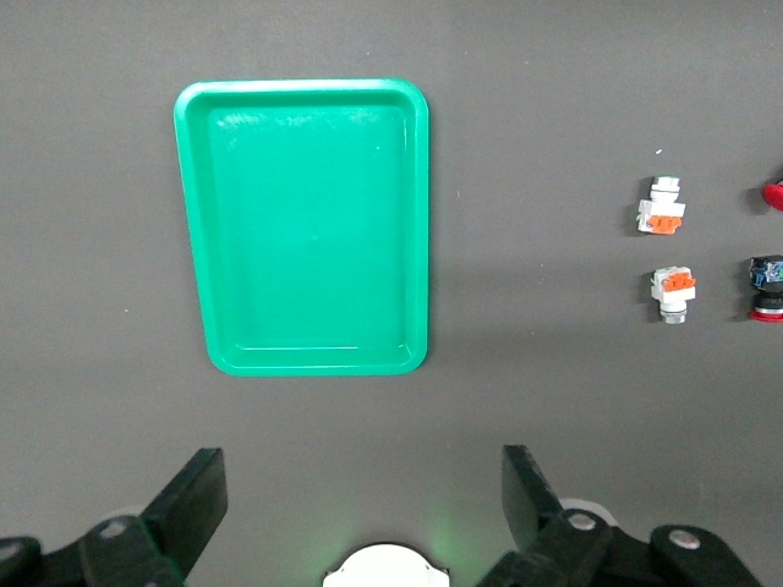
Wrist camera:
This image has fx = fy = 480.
[request] Tell me which way, left or right, the TCP should go for the green tray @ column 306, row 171.
[reply] left
[request] In the wrist-mounted camera's picture, how far above or below the tool's aim does the green tray appear, in millimeters? Just the number. Count up as positive.
[reply] 172
